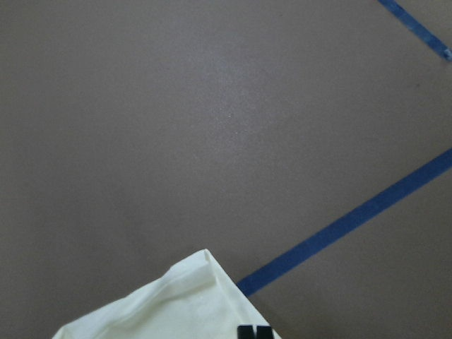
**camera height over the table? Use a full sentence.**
The camera is 0.206 m above the table.

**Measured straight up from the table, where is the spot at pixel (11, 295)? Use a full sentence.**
Relative to the table, the height of the spot at pixel (11, 295) is 0.000 m.

